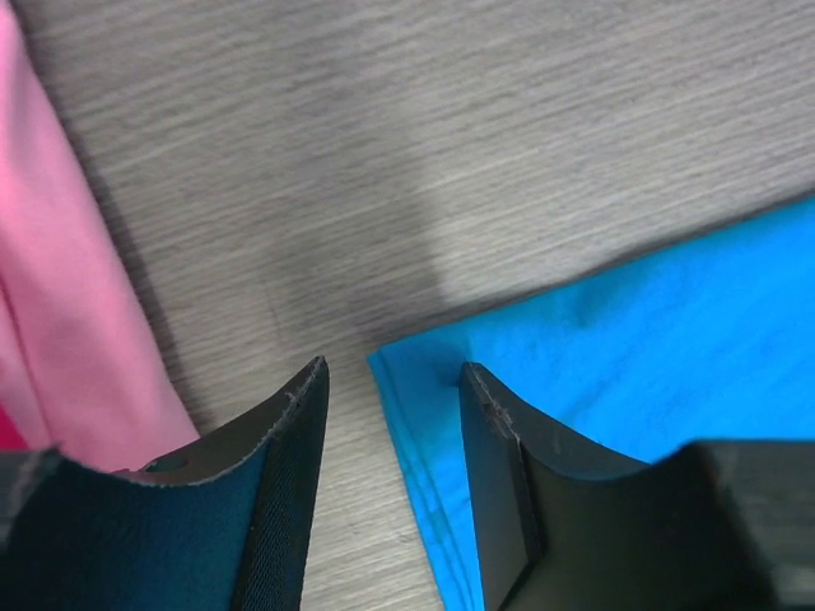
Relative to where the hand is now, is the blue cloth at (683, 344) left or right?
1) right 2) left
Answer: 1
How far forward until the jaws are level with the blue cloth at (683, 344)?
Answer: 1.6 centimetres
